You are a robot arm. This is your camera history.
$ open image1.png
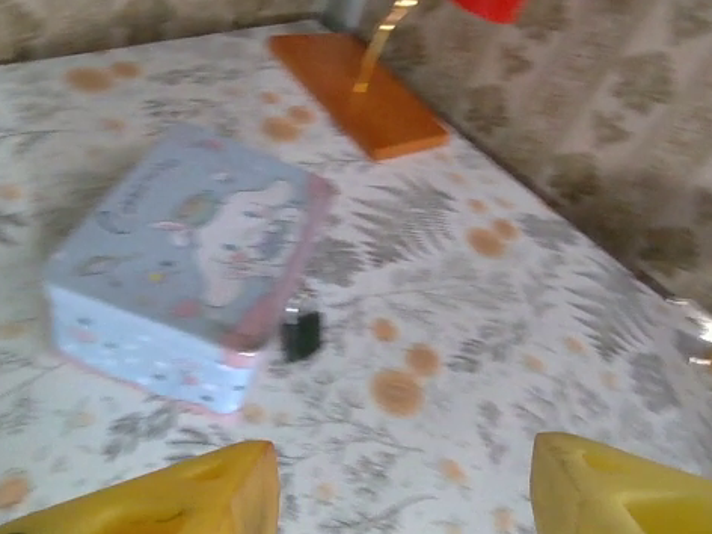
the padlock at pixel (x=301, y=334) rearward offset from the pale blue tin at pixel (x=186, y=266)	6.6 cm.
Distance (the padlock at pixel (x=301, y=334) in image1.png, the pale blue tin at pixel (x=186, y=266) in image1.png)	10.1 cm.
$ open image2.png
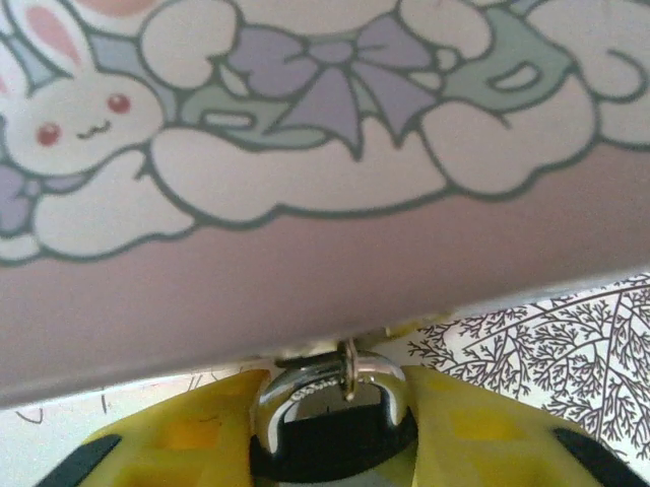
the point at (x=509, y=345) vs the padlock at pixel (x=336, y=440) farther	The point at (x=509, y=345).
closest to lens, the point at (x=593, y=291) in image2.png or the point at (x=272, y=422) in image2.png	The point at (x=272, y=422) in image2.png.
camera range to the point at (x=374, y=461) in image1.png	39.3 cm.
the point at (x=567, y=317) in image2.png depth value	10.7 cm.
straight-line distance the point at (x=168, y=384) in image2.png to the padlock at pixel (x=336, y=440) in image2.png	4.5 cm.
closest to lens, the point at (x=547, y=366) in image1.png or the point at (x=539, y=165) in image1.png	The point at (x=547, y=366) in image1.png.
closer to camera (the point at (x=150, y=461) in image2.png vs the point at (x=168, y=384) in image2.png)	The point at (x=150, y=461) in image2.png.
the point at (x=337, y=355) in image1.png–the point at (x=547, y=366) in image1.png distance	19.2 cm.
